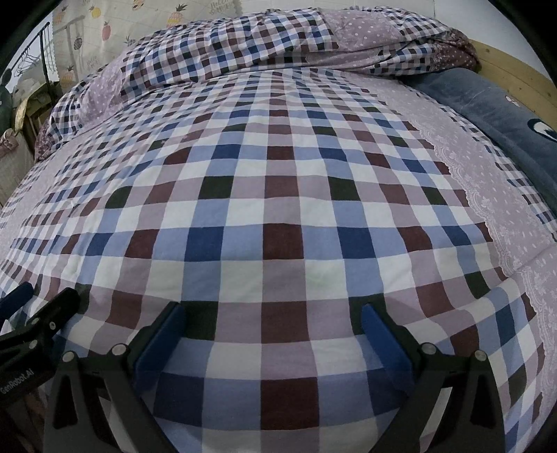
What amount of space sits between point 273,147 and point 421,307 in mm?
176

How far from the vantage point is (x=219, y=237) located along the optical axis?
0.13 metres

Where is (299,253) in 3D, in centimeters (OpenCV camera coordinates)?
(1.4, 0.6, 12.3)

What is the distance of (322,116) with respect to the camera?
23.7cm

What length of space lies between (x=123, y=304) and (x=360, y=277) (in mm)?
140

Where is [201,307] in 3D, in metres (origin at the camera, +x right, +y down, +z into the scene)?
(-0.038, 0.033, 0.104)

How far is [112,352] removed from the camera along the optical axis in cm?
5.8

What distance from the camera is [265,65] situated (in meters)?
0.45

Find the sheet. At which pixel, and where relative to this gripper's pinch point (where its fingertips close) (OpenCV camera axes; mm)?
(279,195), offset (2, -69, 21)

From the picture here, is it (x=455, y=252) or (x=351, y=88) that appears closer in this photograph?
(x=455, y=252)

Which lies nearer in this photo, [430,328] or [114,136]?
[430,328]

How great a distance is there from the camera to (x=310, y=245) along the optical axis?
0.13 m

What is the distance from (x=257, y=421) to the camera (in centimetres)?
7.0

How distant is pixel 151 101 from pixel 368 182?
596mm

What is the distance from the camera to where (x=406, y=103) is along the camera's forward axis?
318mm

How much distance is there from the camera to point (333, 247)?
12.7 centimetres

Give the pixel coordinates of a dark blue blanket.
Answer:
(494, 101)

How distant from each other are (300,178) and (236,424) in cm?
16.3
